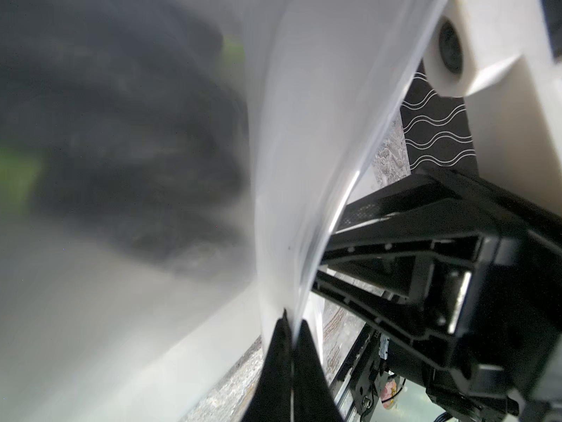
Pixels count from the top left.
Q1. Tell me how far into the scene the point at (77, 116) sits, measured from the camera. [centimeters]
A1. I'd estimate 13 centimeters.

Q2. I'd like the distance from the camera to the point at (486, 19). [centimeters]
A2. Roughly 7 centimeters.

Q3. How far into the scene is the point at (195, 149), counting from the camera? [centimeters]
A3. About 17 centimeters from the camera.

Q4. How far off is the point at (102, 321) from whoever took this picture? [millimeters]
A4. 141 millimeters.

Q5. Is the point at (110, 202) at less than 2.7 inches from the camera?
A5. No.

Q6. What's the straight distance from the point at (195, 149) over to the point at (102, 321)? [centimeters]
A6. Looks like 11 centimeters.

